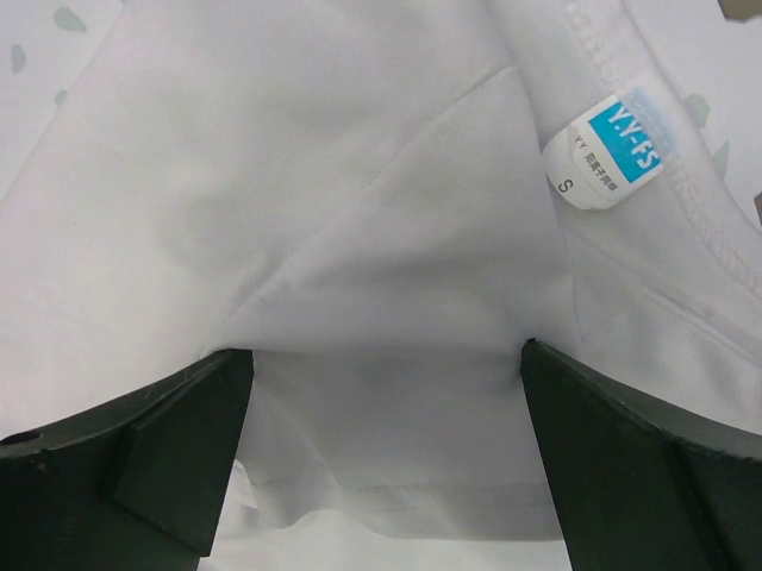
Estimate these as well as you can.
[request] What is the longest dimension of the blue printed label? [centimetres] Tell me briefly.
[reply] around 2.1 centimetres
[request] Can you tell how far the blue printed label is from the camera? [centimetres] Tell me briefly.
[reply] Roughly 12.6 centimetres.
